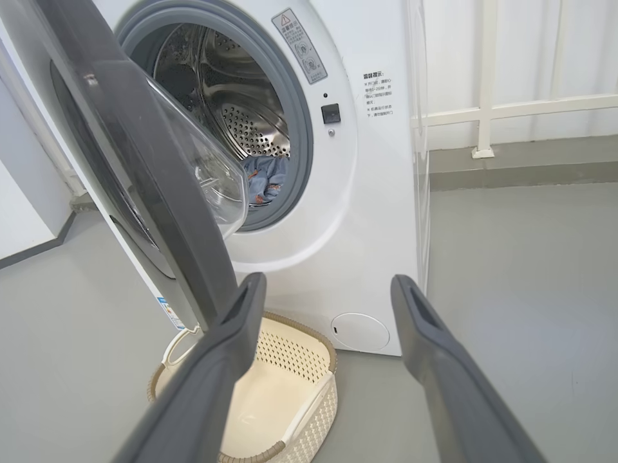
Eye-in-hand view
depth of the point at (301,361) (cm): 56.1
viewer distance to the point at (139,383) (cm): 68.0
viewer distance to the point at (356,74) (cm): 33.7
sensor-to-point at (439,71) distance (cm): 103.7
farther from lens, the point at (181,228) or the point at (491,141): point at (491,141)
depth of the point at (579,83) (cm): 93.9
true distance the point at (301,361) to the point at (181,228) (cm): 43.7
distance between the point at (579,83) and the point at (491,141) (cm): 30.8
